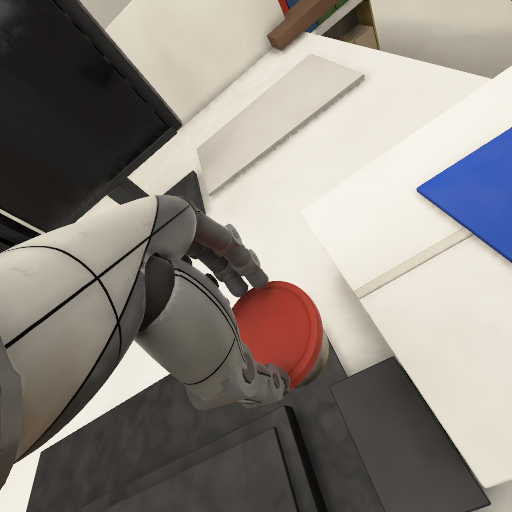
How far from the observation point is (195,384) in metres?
0.096

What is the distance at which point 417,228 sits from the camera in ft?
0.816

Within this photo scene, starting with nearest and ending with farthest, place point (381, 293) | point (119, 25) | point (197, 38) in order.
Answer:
point (381, 293) < point (119, 25) < point (197, 38)

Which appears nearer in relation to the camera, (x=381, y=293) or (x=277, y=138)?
(x=381, y=293)

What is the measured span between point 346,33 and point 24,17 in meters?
1.949

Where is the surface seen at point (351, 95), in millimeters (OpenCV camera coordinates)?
(251, -422, 708)

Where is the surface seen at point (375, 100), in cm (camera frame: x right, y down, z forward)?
(28.6, -37.2, 64.5)

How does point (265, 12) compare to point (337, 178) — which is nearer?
point (337, 178)

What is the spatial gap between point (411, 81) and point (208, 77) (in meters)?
0.946

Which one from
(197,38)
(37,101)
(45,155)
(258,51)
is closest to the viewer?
(37,101)

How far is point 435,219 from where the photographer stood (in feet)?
0.801

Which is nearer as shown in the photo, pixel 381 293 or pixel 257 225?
pixel 381 293

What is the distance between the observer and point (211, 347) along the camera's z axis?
9.0 centimetres

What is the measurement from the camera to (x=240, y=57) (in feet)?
3.988

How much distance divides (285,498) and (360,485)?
0.086m

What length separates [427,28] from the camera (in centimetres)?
66.6

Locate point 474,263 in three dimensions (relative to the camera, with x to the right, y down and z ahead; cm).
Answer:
(17.0, 0.6, 21.0)

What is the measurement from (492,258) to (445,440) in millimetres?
193

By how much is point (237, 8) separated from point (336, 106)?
778 mm

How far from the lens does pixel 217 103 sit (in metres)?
1.247

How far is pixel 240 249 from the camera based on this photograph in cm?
18.6

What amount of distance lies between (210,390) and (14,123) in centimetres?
81.8

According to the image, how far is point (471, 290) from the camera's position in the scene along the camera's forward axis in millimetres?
202
